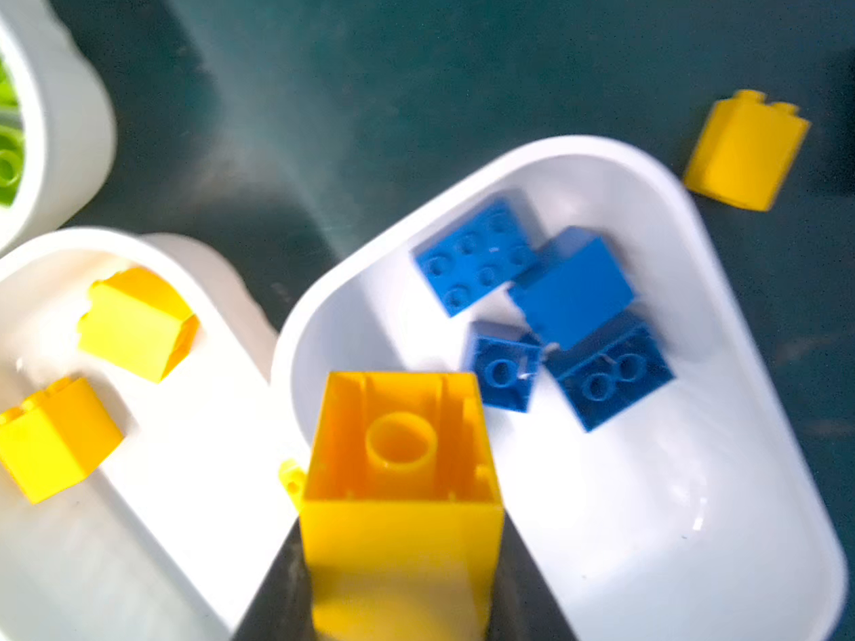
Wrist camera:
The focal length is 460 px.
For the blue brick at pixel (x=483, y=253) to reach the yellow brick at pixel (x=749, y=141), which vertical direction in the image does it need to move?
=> up
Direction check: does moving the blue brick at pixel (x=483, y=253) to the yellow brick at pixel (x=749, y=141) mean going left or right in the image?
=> right
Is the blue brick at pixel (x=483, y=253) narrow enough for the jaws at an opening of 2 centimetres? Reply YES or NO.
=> NO
